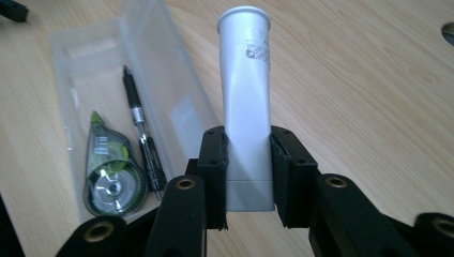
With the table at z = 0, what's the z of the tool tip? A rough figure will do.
106 mm
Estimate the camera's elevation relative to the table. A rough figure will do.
211 mm
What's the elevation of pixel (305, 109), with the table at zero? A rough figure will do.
0 mm
